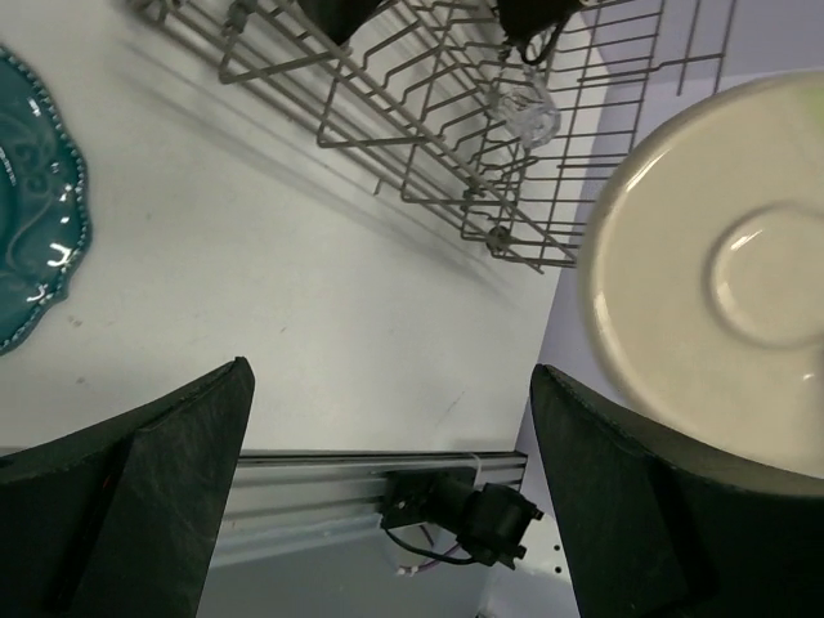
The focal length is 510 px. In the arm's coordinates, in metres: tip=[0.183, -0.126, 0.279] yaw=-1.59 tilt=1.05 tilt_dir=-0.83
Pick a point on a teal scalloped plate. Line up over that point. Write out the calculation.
Teal scalloped plate: at (44, 179)
Where the gripper would land: (79, 277)
Error right in the image ≈ -0.009 m
Error up in the image ≈ 0.056 m
Image right, in the arm's axes = (cos(yaw), sin(yaw)) = (cos(-1.59), sin(-1.59)) = (-0.019, -1.000)
Image up, in the arm's axes = (-sin(yaw), cos(yaw)) = (1.000, -0.019)
Move = error right × image right + error up × image up = -0.009 × (-0.019, -1.000) + 0.056 × (1.000, -0.019) = (0.056, 0.008) m
New position = tip + move = (0.183, -0.126) + (0.056, 0.008) = (0.239, -0.118) m
Length of the move = √(0.056² + 0.008²) = 0.057 m
Lined up before the move (within 0.02 m)? 0.057 ≥ 0.02, so no
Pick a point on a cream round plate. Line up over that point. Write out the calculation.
Cream round plate: at (702, 267)
Where the gripper would land: (79, 277)
Error right in the image ≈ 0.198 m
Error up in the image ≈ 0.014 m
Image right, in the arm's axes = (cos(yaw), sin(yaw)) = (cos(-1.59), sin(-1.59)) = (-0.019, -1.000)
Image up, in the arm's axes = (-sin(yaw), cos(yaw)) = (1.000, -0.019)
Move = error right × image right + error up × image up = 0.198 × (-0.019, -1.000) + 0.014 × (1.000, -0.019) = (0.010, -0.198) m
New position = tip + move = (0.183, -0.126) + (0.010, -0.198) = (0.193, -0.324) m
Length of the move = √(0.010² + (-0.198)²) = 0.198 m
Lined up before the move (within 0.02 m)? 0.198 ≥ 0.02, so no
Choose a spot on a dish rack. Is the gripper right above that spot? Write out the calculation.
Dish rack: at (428, 102)
Where the gripper would land: (79, 277)
Error right in the image ≈ 0.344 m
Error up in the image ≈ 0.141 m
Image right, in the arm's axes = (cos(yaw), sin(yaw)) = (cos(-1.59), sin(-1.59)) = (-0.019, -1.000)
Image up, in the arm's axes = (-sin(yaw), cos(yaw)) = (1.000, -0.019)
Move = error right × image right + error up × image up = 0.344 × (-0.019, -1.000) + 0.141 × (1.000, -0.019) = (0.134, -0.347) m
New position = tip + move = (0.183, -0.126) + (0.134, -0.347) = (0.317, -0.473) m
Length of the move = √(0.134² + (-0.347)²) = 0.372 m
Lined up (within 0.02 m)? 0.372 ≥ 0.02, so no
